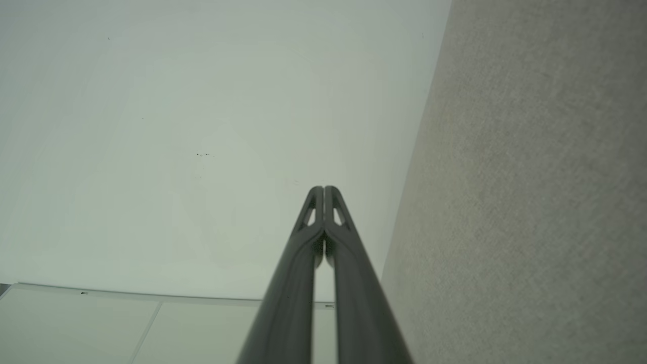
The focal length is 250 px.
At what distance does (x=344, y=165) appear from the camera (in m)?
0.677

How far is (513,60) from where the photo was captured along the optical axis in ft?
0.591

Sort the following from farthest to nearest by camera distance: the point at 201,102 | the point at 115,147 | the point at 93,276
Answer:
the point at 93,276
the point at 115,147
the point at 201,102

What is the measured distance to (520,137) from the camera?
6.82 inches

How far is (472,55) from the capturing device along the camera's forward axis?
236mm

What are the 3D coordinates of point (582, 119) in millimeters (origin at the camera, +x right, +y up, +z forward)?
(144, 33, 130)

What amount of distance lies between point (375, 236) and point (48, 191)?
3.644 ft

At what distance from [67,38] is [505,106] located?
823mm

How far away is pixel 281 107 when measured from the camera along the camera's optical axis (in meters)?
0.590

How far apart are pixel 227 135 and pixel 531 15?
2.027 ft

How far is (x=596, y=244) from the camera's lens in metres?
0.122

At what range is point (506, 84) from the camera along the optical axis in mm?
187

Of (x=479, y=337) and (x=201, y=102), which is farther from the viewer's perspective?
(x=201, y=102)

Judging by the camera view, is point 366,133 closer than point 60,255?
Yes

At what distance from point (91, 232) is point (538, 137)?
1255 mm

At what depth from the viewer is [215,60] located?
536mm

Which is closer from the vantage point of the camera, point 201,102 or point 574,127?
point 574,127

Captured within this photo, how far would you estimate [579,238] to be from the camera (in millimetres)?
131

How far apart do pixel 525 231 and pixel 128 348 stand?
1.111 m

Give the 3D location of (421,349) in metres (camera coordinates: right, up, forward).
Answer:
(0.141, -0.241, 0.341)

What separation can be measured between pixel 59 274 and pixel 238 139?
1.115 m

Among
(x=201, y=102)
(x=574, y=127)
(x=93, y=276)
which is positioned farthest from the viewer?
(x=93, y=276)

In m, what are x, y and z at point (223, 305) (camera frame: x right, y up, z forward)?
(-0.381, -0.490, 0.943)
